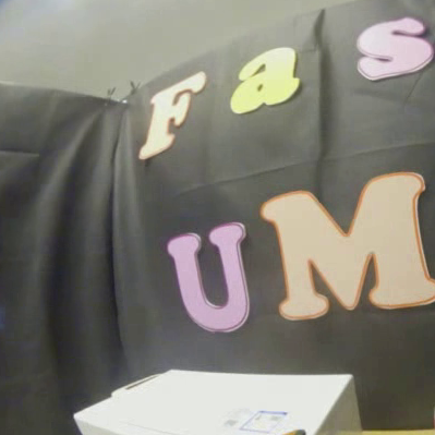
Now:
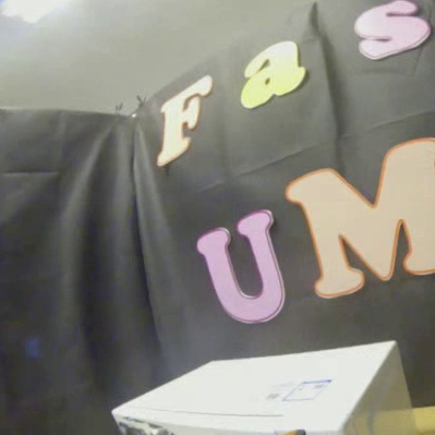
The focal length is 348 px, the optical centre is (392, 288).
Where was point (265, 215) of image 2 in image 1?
[238, 228]
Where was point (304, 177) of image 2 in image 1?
[281, 196]
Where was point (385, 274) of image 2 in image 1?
[349, 303]
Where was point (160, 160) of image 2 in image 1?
[142, 154]
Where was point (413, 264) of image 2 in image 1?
[378, 297]
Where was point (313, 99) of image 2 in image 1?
[302, 114]
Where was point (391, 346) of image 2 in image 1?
[348, 379]
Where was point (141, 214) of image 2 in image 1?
[116, 207]
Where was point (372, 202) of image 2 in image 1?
[345, 230]
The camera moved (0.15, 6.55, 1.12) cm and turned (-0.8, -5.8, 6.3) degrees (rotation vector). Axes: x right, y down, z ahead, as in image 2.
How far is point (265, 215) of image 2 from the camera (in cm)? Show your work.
Match in image 1: (238, 228)
Lens distortion: too large to triangulate
Depth by eye: about 79.3 cm
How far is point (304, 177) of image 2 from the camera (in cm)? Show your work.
Match in image 1: (281, 196)
Lens distortion: too large to triangulate
Depth by eye: about 74.9 cm
